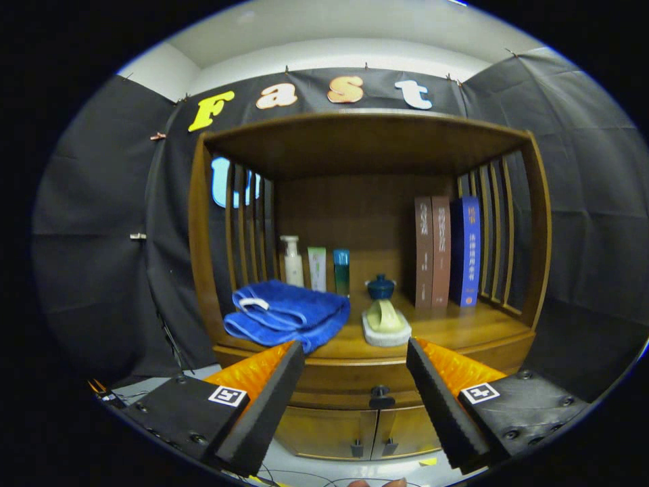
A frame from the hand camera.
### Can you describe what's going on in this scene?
A gripper with two dark jaws and orange parts faces a wooden cabinet with slatted sides. Its open shelf holds a cloth, some toiletries, a small pot and a few thick books. Dark fabric hangs behind it, decorated with colorful cut-out letters.

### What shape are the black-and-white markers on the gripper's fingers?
Roughly square

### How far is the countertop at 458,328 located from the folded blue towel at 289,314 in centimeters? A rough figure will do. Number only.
28

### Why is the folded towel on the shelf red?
It's actually blue, not red.

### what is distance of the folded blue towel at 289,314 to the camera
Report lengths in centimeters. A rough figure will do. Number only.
32

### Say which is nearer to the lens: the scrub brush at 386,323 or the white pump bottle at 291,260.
scrub brush

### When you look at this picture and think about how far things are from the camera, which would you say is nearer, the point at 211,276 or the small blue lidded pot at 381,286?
point at 211,276

